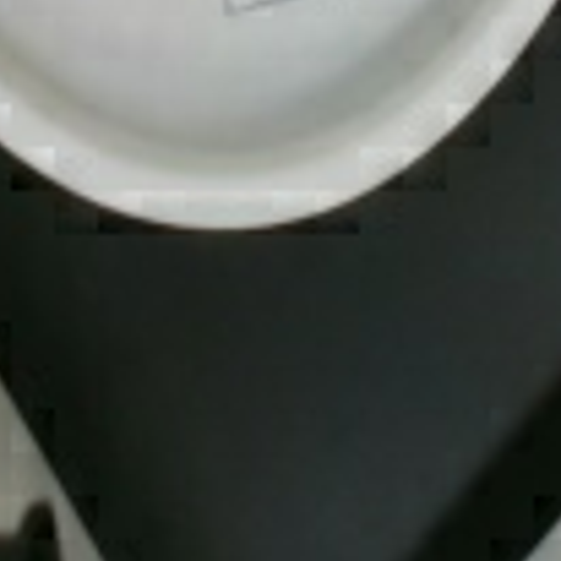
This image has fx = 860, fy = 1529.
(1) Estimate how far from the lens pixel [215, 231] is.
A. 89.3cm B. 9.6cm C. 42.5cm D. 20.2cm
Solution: D
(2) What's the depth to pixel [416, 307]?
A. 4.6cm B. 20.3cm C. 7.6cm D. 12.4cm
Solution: B
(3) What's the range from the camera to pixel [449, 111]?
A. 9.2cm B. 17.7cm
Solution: B
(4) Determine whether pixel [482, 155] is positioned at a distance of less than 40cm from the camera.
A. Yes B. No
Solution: A
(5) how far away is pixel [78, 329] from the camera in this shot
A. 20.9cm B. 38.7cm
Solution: A
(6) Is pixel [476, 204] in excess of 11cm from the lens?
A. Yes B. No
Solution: A
